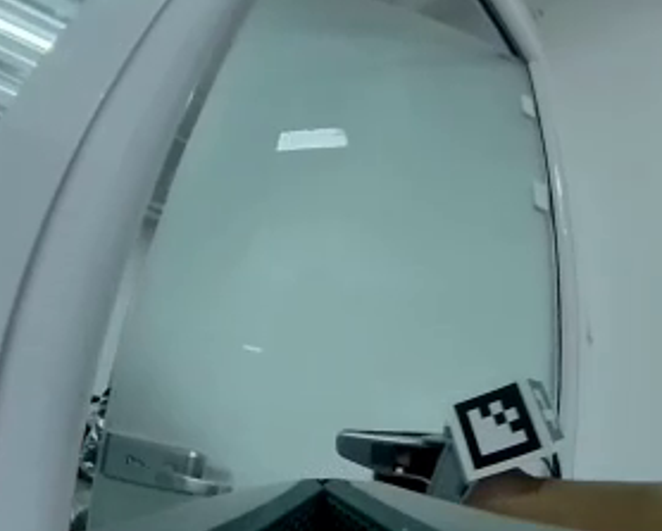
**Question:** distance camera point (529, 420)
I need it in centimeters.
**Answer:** 23.0

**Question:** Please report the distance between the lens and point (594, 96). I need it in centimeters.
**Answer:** 113.6

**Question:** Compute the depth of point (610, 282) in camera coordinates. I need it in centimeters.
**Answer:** 91.4

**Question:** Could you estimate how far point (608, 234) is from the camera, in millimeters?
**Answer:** 963

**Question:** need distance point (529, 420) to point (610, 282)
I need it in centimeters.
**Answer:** 96.0

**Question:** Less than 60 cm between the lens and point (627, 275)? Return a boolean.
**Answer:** false

